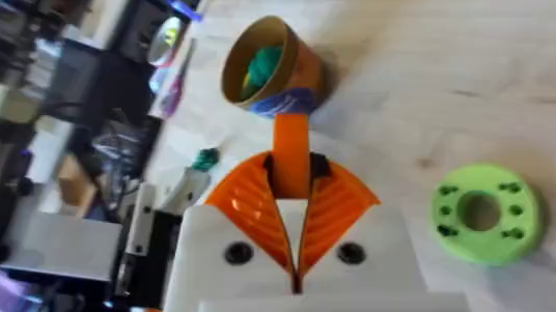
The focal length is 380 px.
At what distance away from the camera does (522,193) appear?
31.9 cm

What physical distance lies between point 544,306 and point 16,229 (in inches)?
18.34

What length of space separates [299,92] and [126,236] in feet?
0.930

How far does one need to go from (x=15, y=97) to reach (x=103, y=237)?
2595 mm

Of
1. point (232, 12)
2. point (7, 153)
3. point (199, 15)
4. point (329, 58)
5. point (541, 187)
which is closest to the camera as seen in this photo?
point (541, 187)

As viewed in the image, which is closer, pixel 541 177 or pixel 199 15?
pixel 541 177

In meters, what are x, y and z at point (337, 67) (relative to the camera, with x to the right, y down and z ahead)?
(0.090, -0.132, 0.567)

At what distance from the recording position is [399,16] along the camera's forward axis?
527 millimetres

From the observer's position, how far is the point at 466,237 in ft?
1.096

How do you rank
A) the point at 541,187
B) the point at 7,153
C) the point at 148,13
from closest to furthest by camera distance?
the point at 541,187, the point at 7,153, the point at 148,13

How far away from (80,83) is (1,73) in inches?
101.44

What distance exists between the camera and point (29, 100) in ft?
8.210

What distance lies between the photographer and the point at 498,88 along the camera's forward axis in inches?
15.36

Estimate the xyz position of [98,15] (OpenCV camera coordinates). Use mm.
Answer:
(-1242, -977, 2655)

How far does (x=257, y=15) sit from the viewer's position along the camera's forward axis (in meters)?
0.796

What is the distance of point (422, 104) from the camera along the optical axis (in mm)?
443

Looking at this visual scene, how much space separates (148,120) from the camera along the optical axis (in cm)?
93.5

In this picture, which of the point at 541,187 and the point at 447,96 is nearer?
the point at 541,187

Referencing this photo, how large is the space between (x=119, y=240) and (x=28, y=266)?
8.0cm

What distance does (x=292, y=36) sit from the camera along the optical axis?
19.96 inches

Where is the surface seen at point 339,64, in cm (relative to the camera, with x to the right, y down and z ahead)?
(9.3, -13.7, 56.7)

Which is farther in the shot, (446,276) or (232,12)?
(232,12)

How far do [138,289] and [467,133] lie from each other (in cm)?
36.7
